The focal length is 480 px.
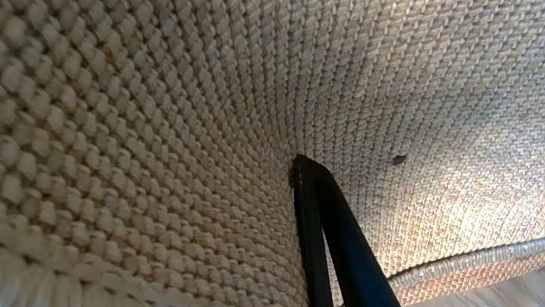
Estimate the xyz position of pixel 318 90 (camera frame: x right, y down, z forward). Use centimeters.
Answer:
(1.1, -1.5, 12.3)

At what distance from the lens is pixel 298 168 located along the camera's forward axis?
12.3 centimetres

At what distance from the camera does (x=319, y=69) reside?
119 mm

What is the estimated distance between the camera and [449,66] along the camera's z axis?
124mm

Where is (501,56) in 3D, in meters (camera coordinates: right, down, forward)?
(0.056, -0.023, 0.125)

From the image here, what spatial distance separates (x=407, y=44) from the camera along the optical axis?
11.9 centimetres

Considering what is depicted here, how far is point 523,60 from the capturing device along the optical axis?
12.6cm

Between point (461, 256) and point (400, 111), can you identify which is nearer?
point (400, 111)

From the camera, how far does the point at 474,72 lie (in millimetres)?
127

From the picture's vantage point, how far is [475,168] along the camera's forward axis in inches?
6.00

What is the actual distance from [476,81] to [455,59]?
1.0 centimetres

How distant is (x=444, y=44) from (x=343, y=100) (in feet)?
0.088

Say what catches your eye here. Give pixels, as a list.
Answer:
- backing (132,113)

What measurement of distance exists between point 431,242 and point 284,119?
0.088 metres

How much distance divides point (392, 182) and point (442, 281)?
69 mm

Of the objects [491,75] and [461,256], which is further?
[461,256]

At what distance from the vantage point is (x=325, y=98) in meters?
0.125
